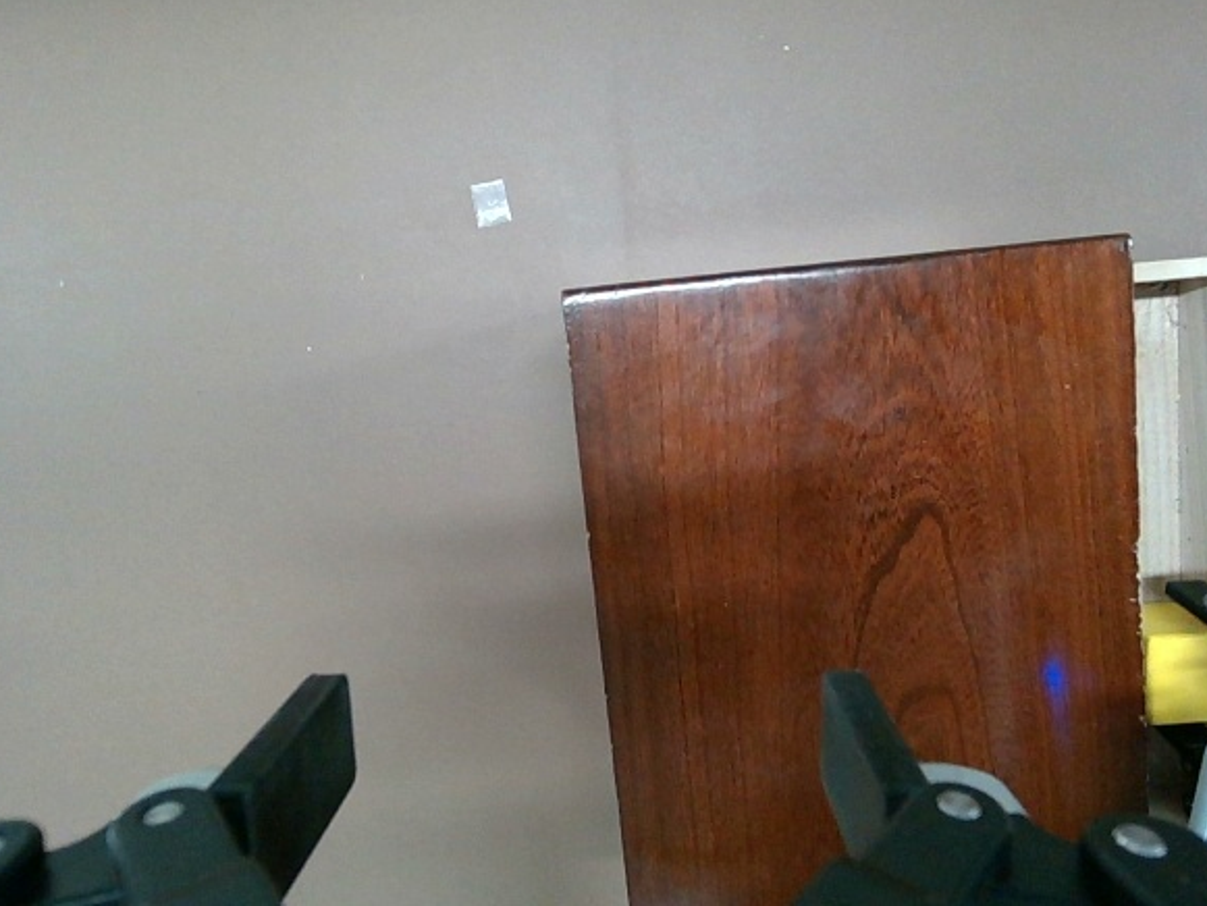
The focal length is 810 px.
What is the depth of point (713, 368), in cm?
36.6
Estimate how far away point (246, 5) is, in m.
0.56
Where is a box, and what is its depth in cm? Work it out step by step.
Position in the image: (854, 576)
Edges: (598, 605), (1135, 550)
Size in pixels = √((1135 − 598)² + (605 − 550)²) = 540 px
True size ≈ 25.2 cm
Depth = focal length × true size / size in pixels = 810 × 25.2 / 540 = 37.8 cm
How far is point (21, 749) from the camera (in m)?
0.62
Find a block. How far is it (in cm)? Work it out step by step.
Position in the image: (1187, 661)
Edges: (1194, 618), (1194, 722)
Size in pixels = 722 − 618 = 104 px
True size ≈ 5.5 cm
Depth = focal length × true size / size in pixels = 810 × 5.5 / 104 = 42.8 cm
